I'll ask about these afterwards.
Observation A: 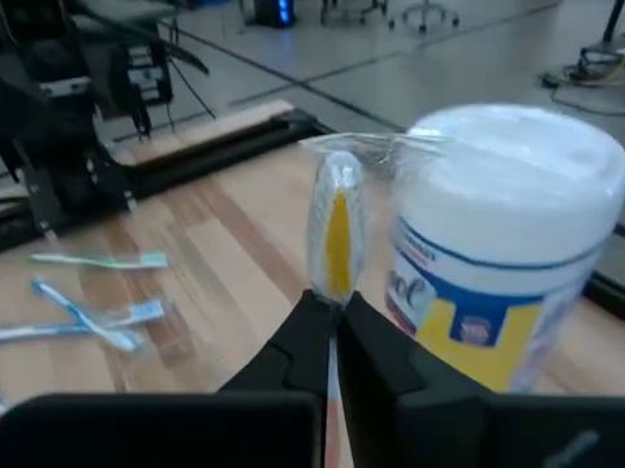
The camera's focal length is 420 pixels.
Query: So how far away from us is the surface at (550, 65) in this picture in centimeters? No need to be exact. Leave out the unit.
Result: 337
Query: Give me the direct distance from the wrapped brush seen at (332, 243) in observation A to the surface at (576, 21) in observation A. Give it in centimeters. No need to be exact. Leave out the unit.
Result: 526
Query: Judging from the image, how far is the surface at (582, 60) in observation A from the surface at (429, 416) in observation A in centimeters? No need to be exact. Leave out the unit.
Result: 400
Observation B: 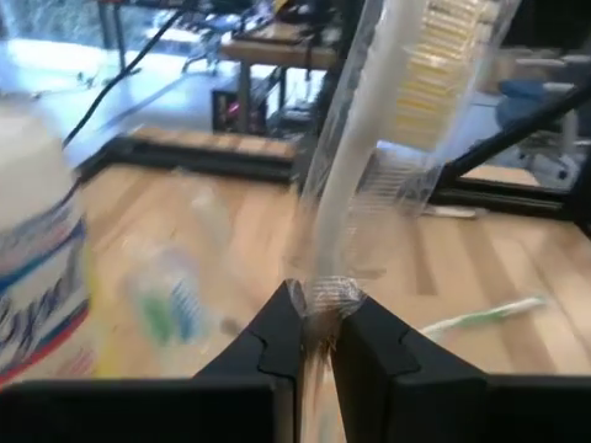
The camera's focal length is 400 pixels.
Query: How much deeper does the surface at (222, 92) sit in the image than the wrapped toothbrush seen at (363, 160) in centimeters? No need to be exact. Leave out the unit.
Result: 236
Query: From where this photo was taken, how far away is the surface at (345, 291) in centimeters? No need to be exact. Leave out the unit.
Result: 8
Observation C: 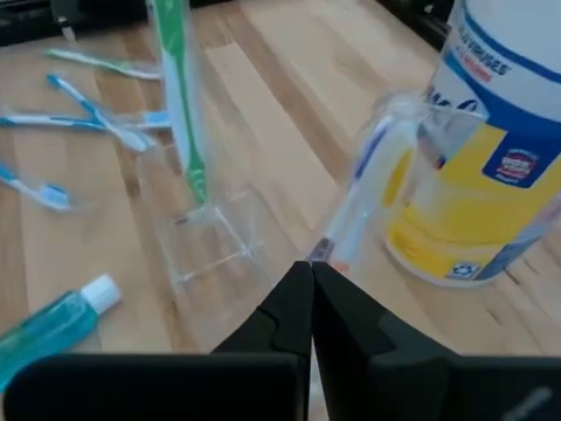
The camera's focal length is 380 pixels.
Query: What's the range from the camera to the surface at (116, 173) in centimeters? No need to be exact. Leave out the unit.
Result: 34
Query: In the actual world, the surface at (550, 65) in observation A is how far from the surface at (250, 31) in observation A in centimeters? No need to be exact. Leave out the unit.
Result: 308
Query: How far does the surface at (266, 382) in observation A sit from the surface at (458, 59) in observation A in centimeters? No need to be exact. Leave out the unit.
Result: 406
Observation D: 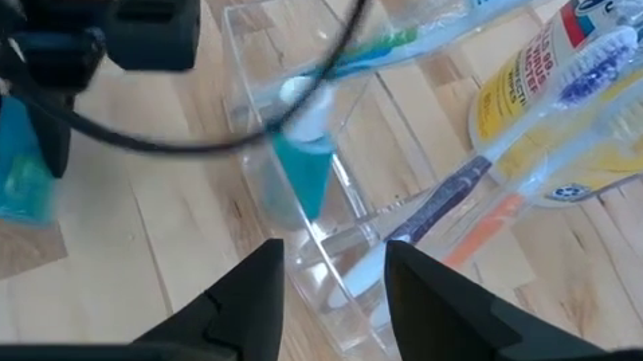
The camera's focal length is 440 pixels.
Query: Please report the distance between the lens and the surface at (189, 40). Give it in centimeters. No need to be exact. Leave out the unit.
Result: 16
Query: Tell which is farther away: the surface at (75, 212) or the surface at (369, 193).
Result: surface at (369, 193)
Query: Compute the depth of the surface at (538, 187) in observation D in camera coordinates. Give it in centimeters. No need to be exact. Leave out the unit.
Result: 16
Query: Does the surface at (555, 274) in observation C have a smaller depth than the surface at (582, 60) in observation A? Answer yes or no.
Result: Yes
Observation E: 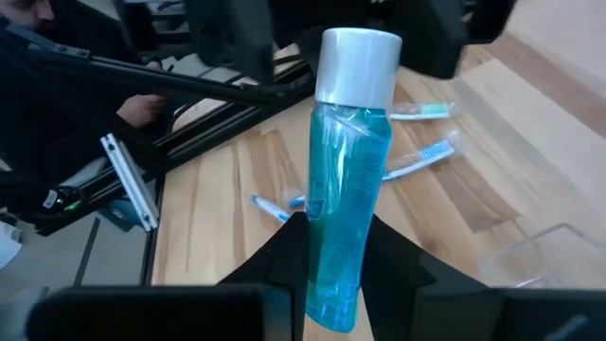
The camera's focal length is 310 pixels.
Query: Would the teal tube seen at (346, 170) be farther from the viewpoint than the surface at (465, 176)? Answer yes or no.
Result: No
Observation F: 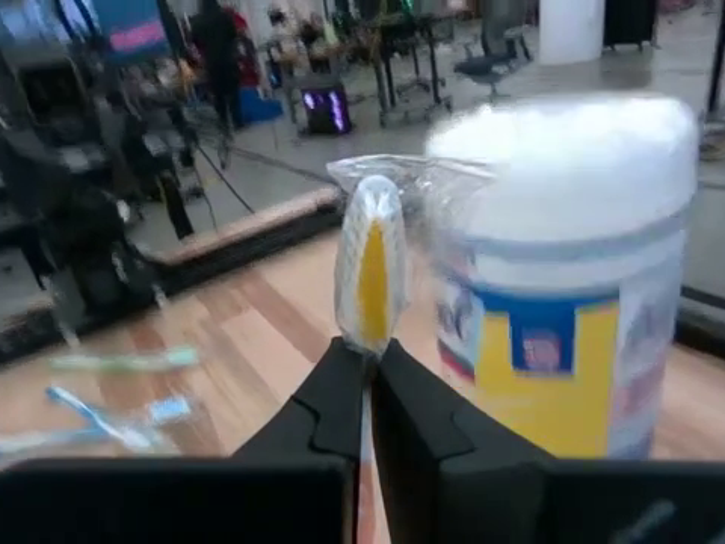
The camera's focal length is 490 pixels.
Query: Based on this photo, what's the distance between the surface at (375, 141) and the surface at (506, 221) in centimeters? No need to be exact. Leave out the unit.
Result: 468
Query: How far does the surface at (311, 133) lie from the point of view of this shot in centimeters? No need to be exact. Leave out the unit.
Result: 526
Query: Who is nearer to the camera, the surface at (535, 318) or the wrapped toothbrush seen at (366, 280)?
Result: wrapped toothbrush seen at (366, 280)
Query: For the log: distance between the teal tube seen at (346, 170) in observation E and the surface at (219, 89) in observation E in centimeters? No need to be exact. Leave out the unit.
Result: 39
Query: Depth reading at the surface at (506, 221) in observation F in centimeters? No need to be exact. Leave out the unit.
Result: 19
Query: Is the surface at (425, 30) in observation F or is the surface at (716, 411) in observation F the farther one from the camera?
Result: surface at (425, 30) in observation F
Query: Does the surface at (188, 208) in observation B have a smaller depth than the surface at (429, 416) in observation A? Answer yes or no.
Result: No
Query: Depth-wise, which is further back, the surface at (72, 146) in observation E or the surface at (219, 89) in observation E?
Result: surface at (72, 146) in observation E
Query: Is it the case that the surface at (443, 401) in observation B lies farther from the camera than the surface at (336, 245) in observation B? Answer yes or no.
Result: No
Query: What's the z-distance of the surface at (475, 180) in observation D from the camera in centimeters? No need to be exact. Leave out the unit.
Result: 19
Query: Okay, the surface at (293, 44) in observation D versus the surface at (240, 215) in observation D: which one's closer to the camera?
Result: surface at (240, 215) in observation D
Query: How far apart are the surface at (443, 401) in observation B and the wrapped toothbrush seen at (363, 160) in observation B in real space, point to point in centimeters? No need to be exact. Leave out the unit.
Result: 5
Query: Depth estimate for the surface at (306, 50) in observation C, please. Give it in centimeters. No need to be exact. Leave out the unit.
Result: 47
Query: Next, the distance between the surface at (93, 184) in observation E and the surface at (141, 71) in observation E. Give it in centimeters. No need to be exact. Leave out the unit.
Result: 28
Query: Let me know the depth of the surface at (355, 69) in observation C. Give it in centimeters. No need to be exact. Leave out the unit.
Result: 45
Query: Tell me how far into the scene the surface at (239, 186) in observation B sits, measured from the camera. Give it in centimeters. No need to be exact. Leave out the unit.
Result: 62
